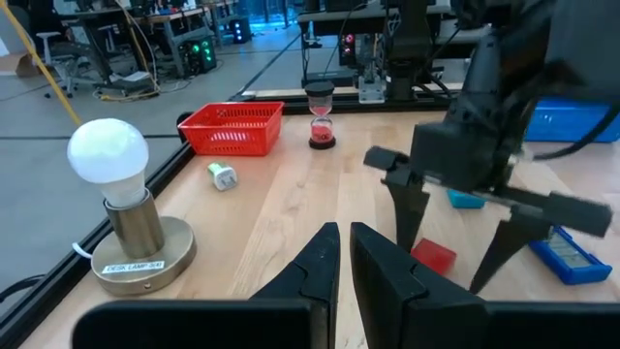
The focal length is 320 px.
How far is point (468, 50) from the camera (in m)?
0.880
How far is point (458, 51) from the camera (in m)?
0.886
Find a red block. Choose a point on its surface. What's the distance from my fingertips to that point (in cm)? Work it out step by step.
Where the fingertips would meet: pixel (341, 232), depth: about 11.0 cm
Red block: pixel (433, 256), depth: about 28.7 cm
Ahead = object depth - fingertip depth = 28.7 - 11.0 = 17.7 cm
Right of the fingertips: about 10.1 cm
Down from the fingertips: about 5.3 cm
Straight-line distance = sqrt(ahead^2 + right^2 + down^2) = sqrt(17.7^2 + 10.1^2 + 5.3^2) = 21.1 cm
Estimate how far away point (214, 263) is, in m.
0.326
